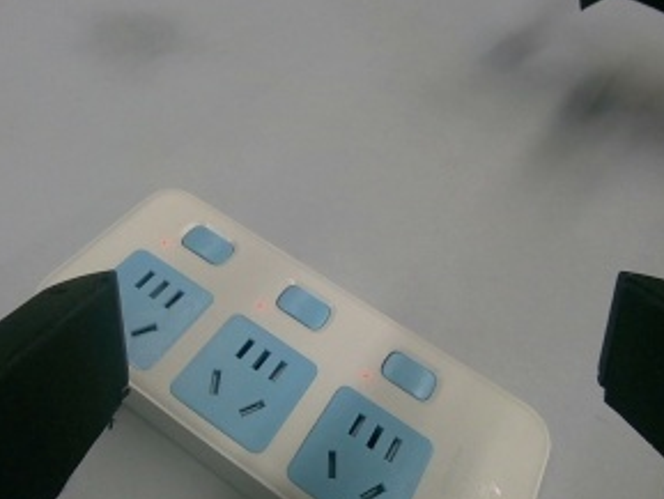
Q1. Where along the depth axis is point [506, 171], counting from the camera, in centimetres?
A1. 28.8

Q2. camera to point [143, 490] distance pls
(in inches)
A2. 6.1

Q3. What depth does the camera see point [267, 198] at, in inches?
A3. 9.4

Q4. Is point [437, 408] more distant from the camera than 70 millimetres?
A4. yes

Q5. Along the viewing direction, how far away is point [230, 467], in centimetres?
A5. 14.4

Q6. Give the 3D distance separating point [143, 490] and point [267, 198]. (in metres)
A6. 0.135

